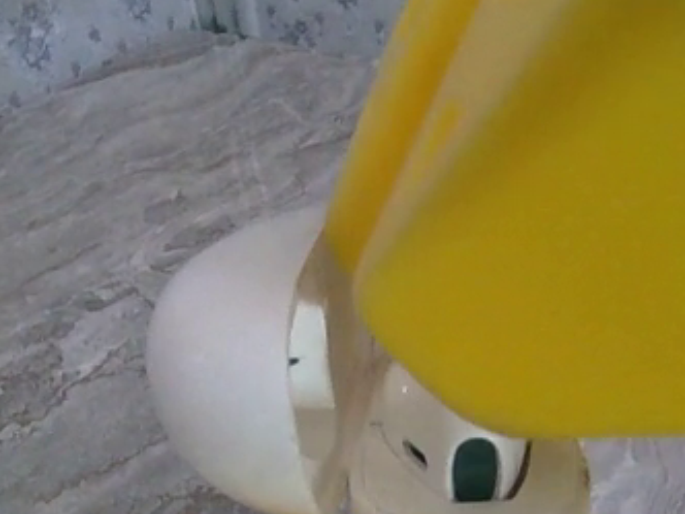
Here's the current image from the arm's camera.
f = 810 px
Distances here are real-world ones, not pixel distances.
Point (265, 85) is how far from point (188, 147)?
That's roughly 10.2cm.

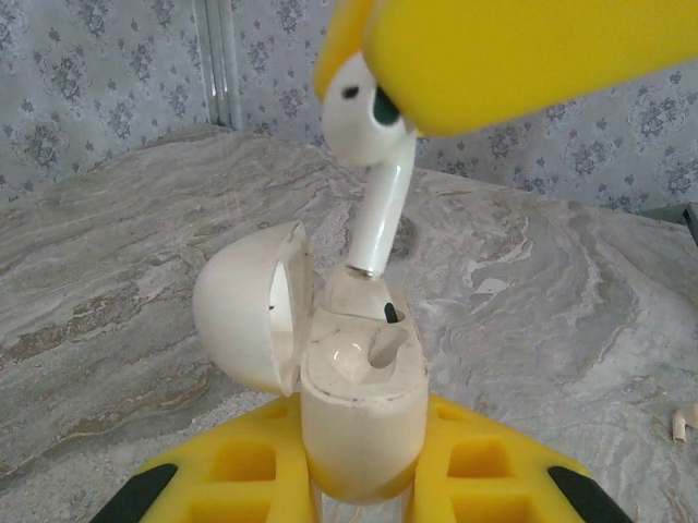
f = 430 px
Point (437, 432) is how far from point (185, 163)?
That's roughly 56.9cm.

